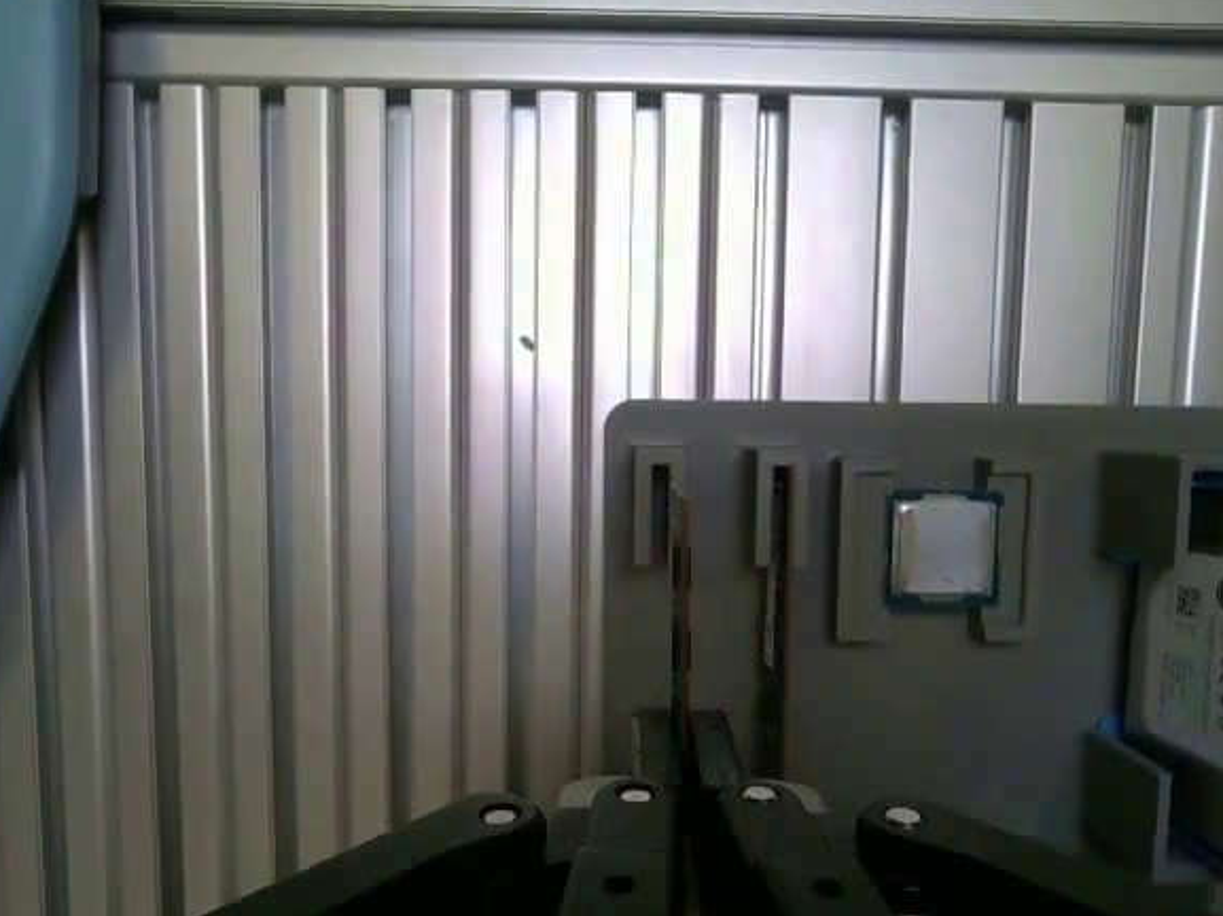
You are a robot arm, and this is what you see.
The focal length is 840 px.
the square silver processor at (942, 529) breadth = 3 centimeters
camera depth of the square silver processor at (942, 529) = 26 centimeters
